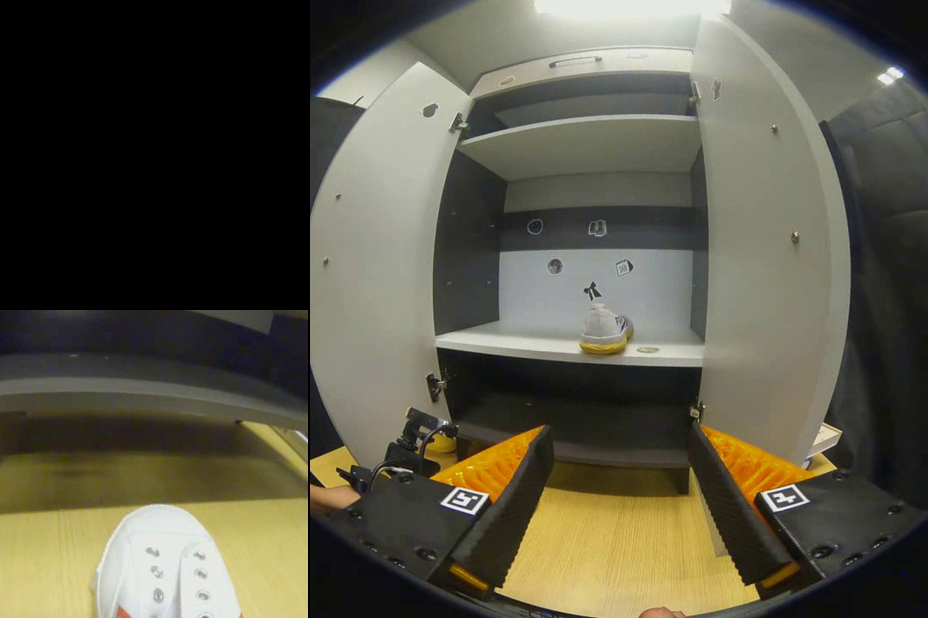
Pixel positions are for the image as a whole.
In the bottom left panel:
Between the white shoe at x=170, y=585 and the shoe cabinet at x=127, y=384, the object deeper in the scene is the shoe cabinet.
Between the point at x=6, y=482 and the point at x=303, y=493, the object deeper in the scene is the point at x=303, y=493.
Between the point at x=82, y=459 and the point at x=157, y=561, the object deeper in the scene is the point at x=82, y=459.
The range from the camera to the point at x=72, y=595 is 14.7 cm.
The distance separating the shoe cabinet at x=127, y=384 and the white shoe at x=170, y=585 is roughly 14.7 cm.
